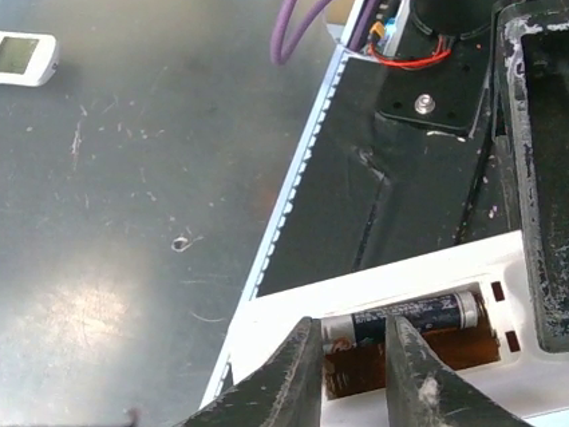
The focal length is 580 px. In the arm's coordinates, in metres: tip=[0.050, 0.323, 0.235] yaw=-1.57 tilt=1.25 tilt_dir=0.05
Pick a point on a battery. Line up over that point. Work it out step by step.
Battery: at (453, 311)
Spot straight below the gripper: (354, 327)
Gap right in the image ≈ 0.026 m
Gap up in the image ≈ 0.003 m
Image right, in the arm's axes = (cos(yaw), sin(yaw)) = (cos(-1.57), sin(-1.57)) = (0.001, -1.000)
Image up, in the arm's axes = (-sin(yaw), cos(yaw)) = (1.000, 0.001)
Move = gap right × image right + gap up × image up = 0.026 × (0.001, -1.000) + 0.003 × (1.000, 0.001) = (0.003, -0.026) m
Target = tip + move = (0.050, 0.323) + (0.003, -0.026) = (0.053, 0.297) m
Distance to move = √(0.003² + (-0.026)²) = 0.026 m
Lined up before the move (within 0.02 m)? 0.026 ≥ 0.02, so no
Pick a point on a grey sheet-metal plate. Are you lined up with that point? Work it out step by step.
Grey sheet-metal plate: at (50, 324)
Spot straight below the gripper: (354, 327)
Gap right in the image ≈ -0.252 m
Gap up in the image ≈ 0.065 m
Image right, in the arm's axes = (cos(yaw), sin(yaw)) = (cos(-1.57), sin(-1.57)) = (0.001, -1.000)
Image up, in the arm's axes = (-sin(yaw), cos(yaw)) = (1.000, 0.001)
Move = gap right × image right + gap up × image up = -0.252 × (0.001, -1.000) + 0.065 × (1.000, 0.001) = (0.065, 0.252) m
Target = tip + move = (0.050, 0.323) + (0.065, 0.252) = (0.115, 0.575) m
Distance to move = √(0.065² + 0.252²) = 0.260 m
Lined up (within 0.02 m)? 0.260 ≥ 0.02, so no
